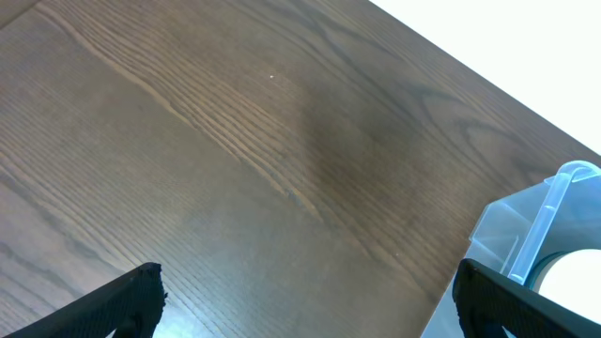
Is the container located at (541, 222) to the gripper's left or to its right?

right

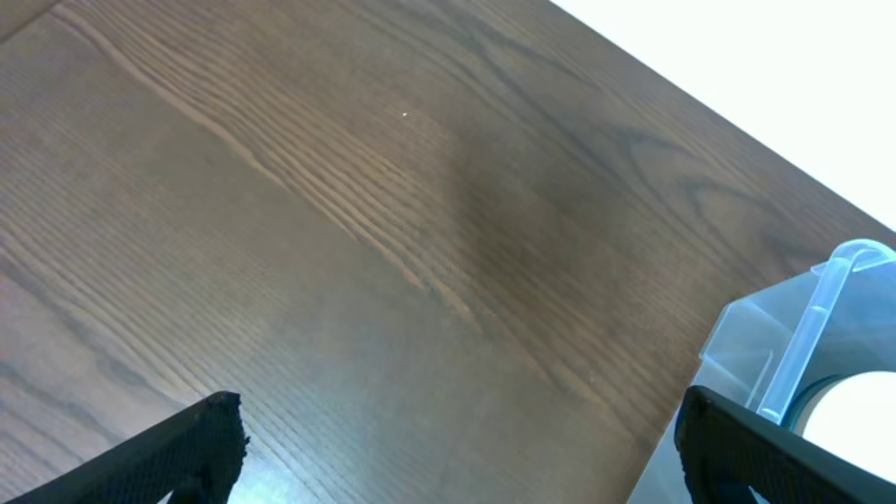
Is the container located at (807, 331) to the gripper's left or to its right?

right

